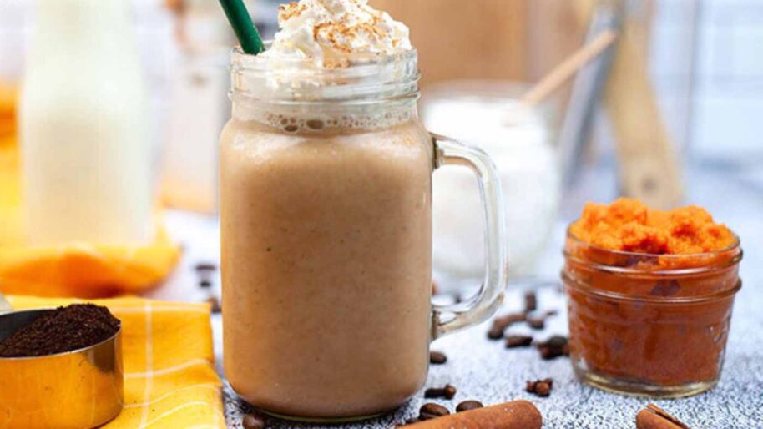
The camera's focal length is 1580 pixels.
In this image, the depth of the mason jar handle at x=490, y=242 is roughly 0.613 m.
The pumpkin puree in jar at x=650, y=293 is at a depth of 0.602 m.
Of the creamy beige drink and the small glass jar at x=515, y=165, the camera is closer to the creamy beige drink.
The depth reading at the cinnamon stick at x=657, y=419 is 0.562 m.
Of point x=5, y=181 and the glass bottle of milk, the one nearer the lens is the glass bottle of milk.
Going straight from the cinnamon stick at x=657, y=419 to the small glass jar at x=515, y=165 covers 0.239 m.
